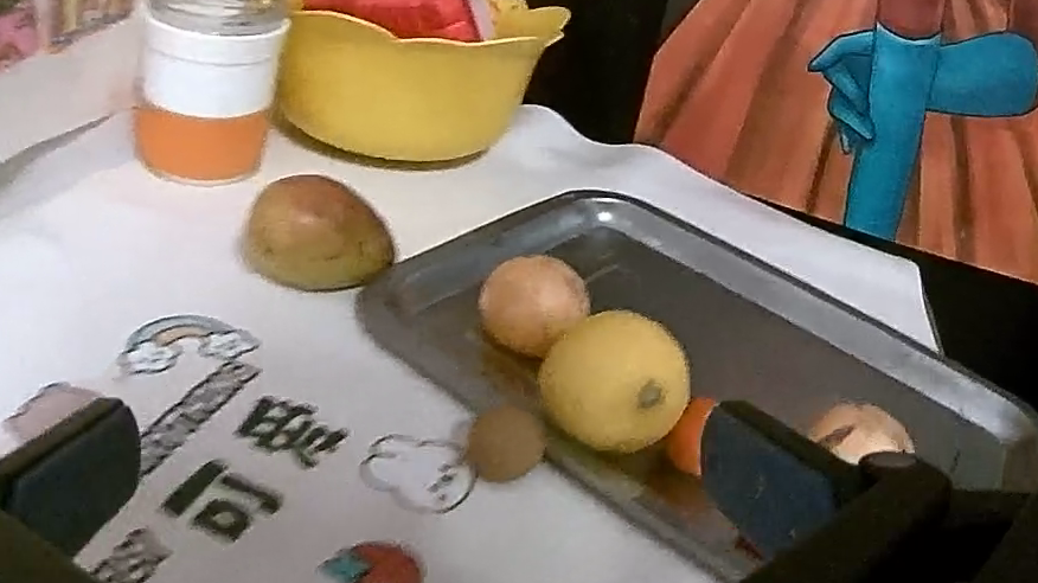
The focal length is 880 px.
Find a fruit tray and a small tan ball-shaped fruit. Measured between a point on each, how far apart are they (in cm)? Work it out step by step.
Fruit tray: at (770, 344), depth ≈ 41.9 cm
Small tan ball-shaped fruit: at (533, 301), depth ≈ 38.2 cm
Difference across the image ≈ 13.2 cm
Depth difference = 41.9 − 38.2 = 3.7 cm
Total distance = √(difference across the image² + depth difference²) = √(13.2² + 3.7²) = 13.7 cm
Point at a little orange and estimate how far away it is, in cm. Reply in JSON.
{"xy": [672, 446], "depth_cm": 32.8}
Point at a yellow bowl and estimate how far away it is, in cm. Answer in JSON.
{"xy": [369, 93], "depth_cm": 52.6}
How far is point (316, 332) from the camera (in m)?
0.386
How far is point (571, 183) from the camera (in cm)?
60.6
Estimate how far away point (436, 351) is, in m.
0.369
